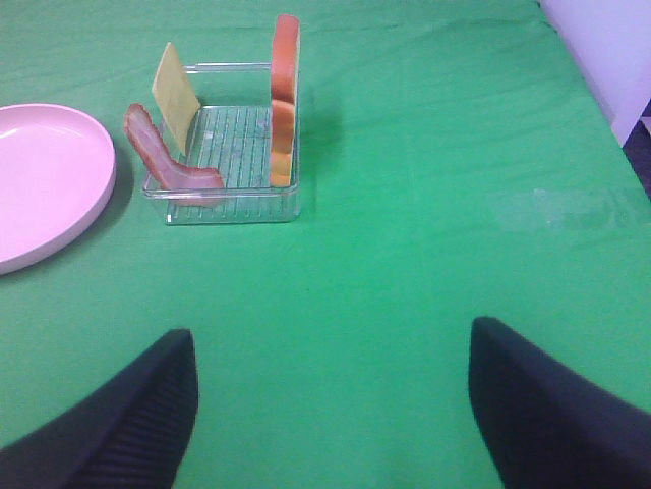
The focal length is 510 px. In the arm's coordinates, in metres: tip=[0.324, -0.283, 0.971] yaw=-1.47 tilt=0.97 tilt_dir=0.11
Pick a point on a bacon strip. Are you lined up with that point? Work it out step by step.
Bacon strip: at (173, 175)
Spot straight below the gripper: below the image
Gap right in the image ≈ -0.135 m
Gap up in the image ≈ 0.271 m
Image right, in the arm's axes = (cos(yaw), sin(yaw)) = (cos(-1.47), sin(-1.47)) = (0.101, -0.995)
Image up, in the arm's axes = (-sin(yaw), cos(yaw)) = (0.995, 0.101)
Move = gap right · image right + gap up · image up = -0.135 · (0.101, -0.995) + 0.271 · (0.995, 0.101) = (0.256, 0.162) m
Target = tip + move = (0.324, -0.283) + (0.256, 0.162) = (0.580, -0.121) m
Distance to move = √(0.256² + 0.162²) = 0.303 m
Lined up (within 0.02 m)? 0.303 ≥ 0.02, so no
